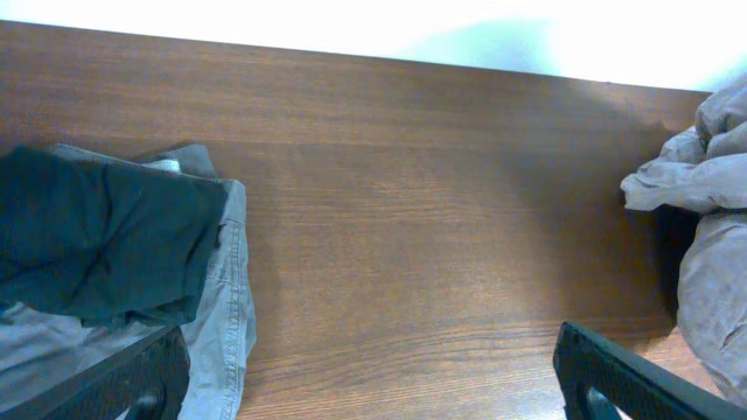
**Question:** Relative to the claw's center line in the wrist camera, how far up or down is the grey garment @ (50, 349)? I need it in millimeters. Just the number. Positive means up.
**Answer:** -149

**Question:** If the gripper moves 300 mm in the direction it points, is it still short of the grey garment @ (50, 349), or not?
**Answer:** No.

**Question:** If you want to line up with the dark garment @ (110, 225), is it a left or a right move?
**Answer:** left

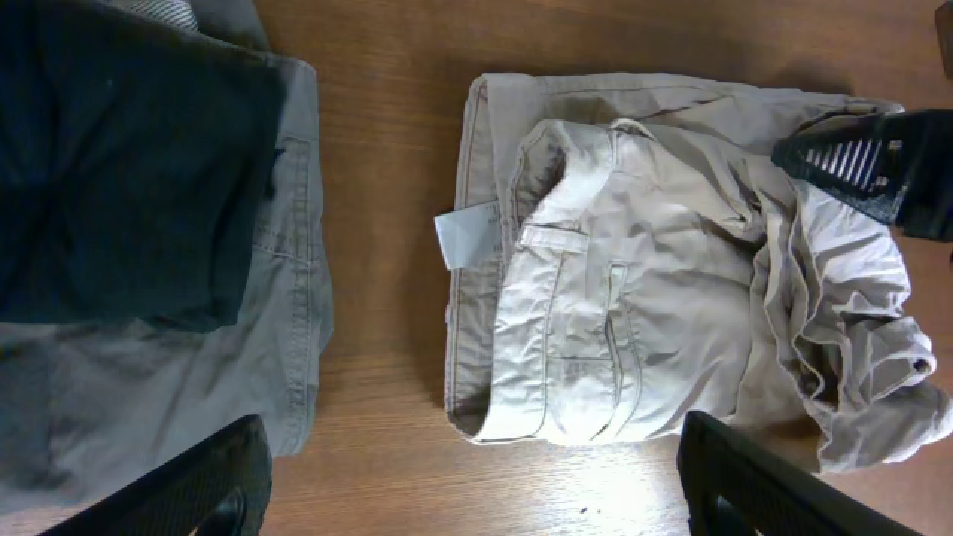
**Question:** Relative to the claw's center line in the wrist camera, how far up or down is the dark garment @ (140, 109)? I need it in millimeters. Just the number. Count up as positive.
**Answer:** 44

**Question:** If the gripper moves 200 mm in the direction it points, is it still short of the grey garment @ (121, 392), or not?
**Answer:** No.

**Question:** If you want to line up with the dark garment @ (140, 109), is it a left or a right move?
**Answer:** left

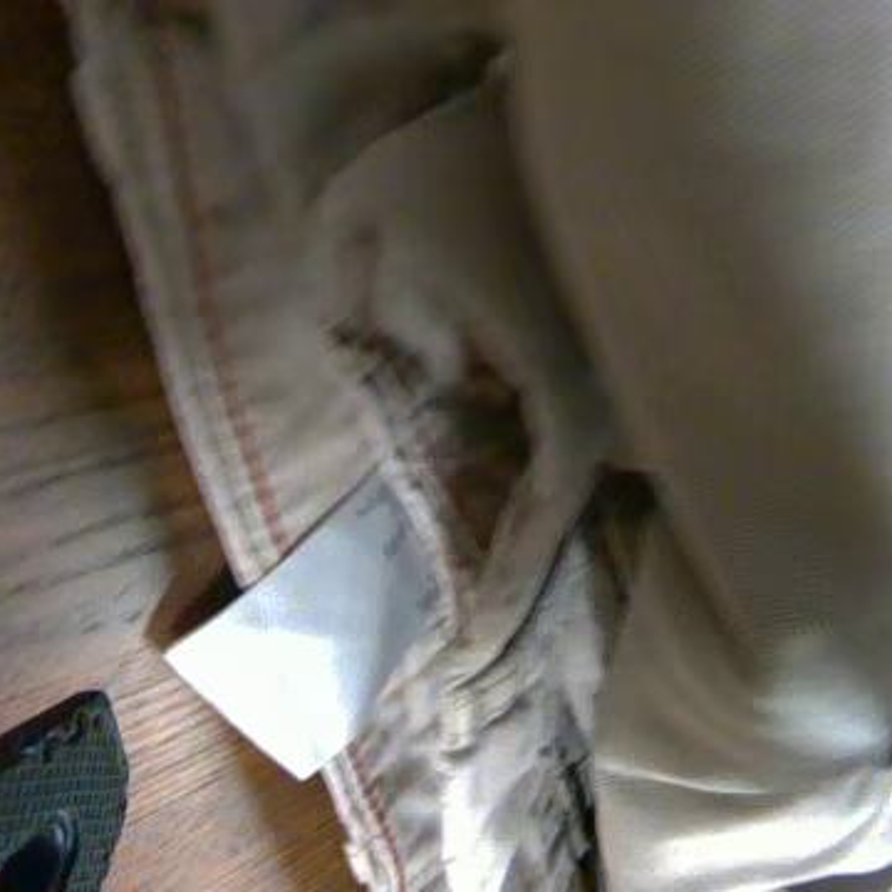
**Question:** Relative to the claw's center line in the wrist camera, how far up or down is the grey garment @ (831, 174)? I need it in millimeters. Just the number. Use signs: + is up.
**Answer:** 62

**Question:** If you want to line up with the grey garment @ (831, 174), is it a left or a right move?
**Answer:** right

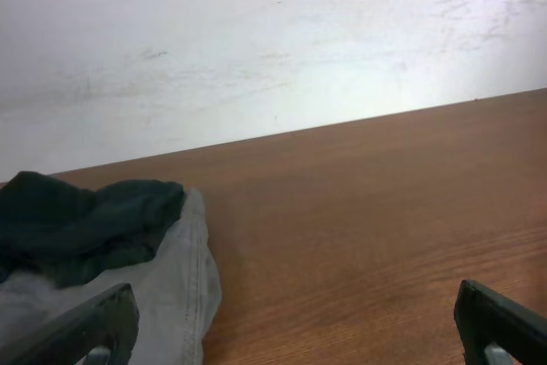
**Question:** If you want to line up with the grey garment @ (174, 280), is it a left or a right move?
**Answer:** left

